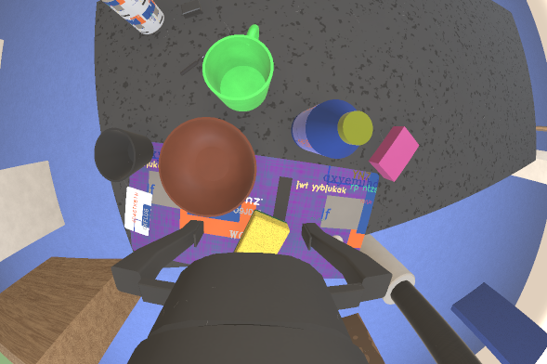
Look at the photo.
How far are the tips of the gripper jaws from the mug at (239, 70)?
Estimated at 25.6cm.
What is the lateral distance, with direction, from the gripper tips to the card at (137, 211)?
It's 21.2cm to the left.
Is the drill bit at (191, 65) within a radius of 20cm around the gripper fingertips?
No.
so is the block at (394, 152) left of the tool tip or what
No.
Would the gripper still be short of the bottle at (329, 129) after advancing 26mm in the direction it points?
Yes.
